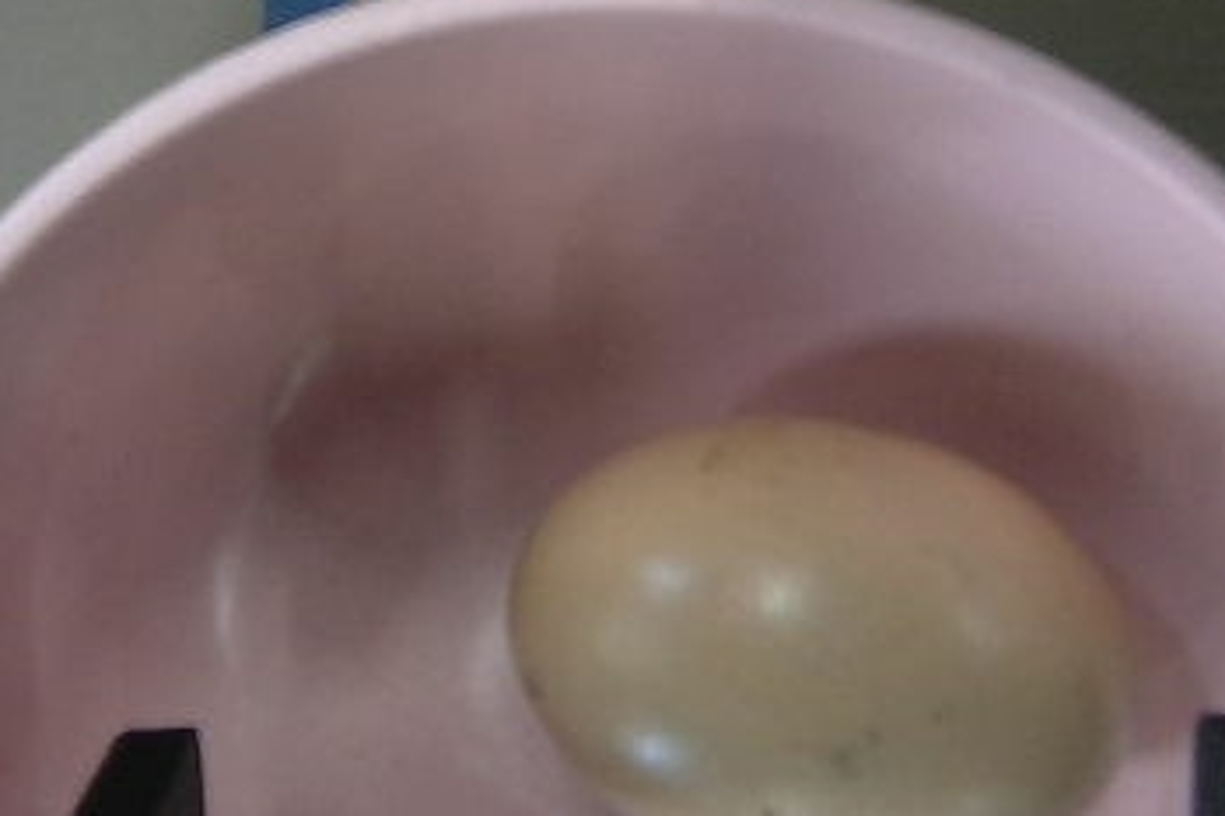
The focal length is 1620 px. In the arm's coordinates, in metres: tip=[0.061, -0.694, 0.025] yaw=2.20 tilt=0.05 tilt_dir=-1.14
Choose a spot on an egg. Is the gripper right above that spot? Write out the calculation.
Egg: pixel (817, 646)
Spot straight below the gripper: (684, 759)
Offset right in the image ≈ 0.011 m
Offset up in the image ≈ 0.018 m
Image right, in the arm's axes = (cos(yaw), sin(yaw)) = (cos(2.20), sin(2.20)) = (-0.589, 0.808)
Image up, in the arm's axes = (-sin(yaw), cos(yaw)) = (-0.808, -0.589)
Move = offset right × image right + offset up × image up = 0.011 × (-0.589, 0.808) + 0.018 × (-0.808, -0.589) = (-0.021, -0.002) m
New position = tip + move = (0.061, -0.694) + (-0.021, -0.002) = (0.040, -0.696) m
Length of the move = √((-0.021)² + (-0.002)²) = 0.021 m
Lined up (within 0.02 m)? 0.021 ≥ 0.02, so no
